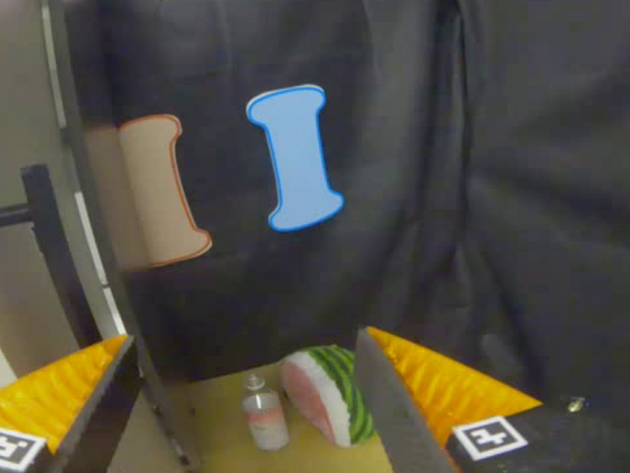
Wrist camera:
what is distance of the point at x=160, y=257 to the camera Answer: Somewhere near 73.9 centimeters.
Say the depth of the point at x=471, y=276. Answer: Around 96.4 centimeters.
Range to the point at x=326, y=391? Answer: 64.4 centimeters from the camera.
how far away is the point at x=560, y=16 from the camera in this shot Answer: Close to 53.0 centimeters.
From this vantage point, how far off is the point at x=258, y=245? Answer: Around 80.7 centimeters.
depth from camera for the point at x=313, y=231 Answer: Estimated at 83.8 centimeters.
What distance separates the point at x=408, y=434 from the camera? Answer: 10.0 centimeters, roughly.
